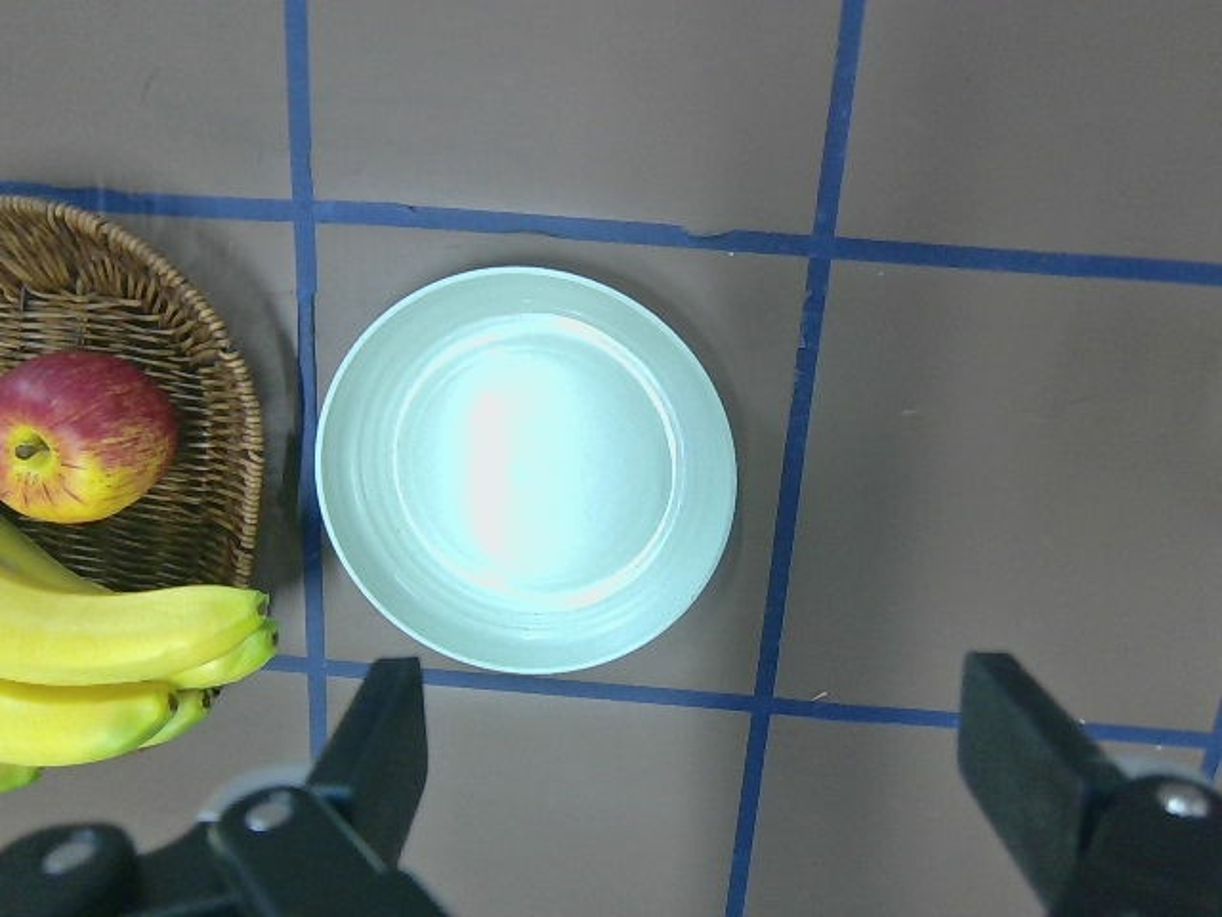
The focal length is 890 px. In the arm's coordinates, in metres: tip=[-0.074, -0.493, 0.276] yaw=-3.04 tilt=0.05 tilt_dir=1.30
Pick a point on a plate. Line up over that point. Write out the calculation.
Plate: at (524, 459)
Spot straight below the gripper: (675, 394)
Error right in the image ≈ -0.073 m
Error up in the image ≈ -0.033 m
Image right, in the arm's axes = (cos(yaw), sin(yaw)) = (cos(-3.04), sin(-3.04)) = (-0.995, -0.101)
Image up, in the arm's axes = (-sin(yaw), cos(yaw)) = (0.101, -0.995)
Move = error right * image right + error up * image up = -0.073 * (-0.995, -0.101) + (-0.033) * (0.101, -0.995) = (0.069, 0.040) m
New position = tip + move = (-0.074, -0.493) + (0.069, 0.040) = (-0.005, -0.453) m
Distance to move = sqrt(0.069^2 + 0.040^2) = 0.080 m
Lined up before moving (within 0.02 m)? 0.080 >= 0.02, so no
